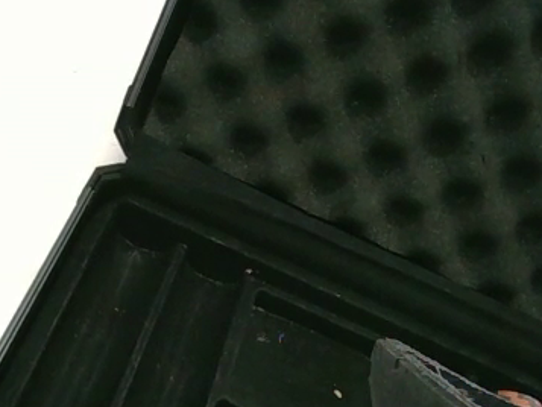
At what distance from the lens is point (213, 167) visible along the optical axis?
37.6 cm

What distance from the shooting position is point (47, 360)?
0.303m

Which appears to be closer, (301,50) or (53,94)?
(301,50)

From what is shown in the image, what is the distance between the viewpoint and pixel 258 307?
39.1 cm

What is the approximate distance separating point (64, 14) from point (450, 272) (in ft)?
1.074

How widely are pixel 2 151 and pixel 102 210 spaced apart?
9.1 centimetres

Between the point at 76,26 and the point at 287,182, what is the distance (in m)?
0.215

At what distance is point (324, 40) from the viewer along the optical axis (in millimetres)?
372

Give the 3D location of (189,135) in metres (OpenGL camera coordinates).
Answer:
(-0.047, 0.038, -0.377)

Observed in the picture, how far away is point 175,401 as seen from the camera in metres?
0.336

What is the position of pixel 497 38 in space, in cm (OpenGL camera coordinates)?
(11.9, 8.7, -37.6)

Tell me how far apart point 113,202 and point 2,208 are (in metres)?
0.071

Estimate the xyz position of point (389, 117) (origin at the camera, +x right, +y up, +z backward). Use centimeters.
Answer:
(6.5, 4.7, -38.4)

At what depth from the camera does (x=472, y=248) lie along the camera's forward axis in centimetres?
40.5

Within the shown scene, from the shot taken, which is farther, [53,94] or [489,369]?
[53,94]

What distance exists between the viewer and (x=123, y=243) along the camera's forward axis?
375 mm

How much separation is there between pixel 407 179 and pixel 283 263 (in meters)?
0.086

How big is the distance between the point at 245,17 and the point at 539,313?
0.818 ft

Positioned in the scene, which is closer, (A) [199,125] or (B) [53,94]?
(A) [199,125]

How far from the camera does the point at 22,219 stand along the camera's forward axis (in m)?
0.374

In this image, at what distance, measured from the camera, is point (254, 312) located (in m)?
0.389
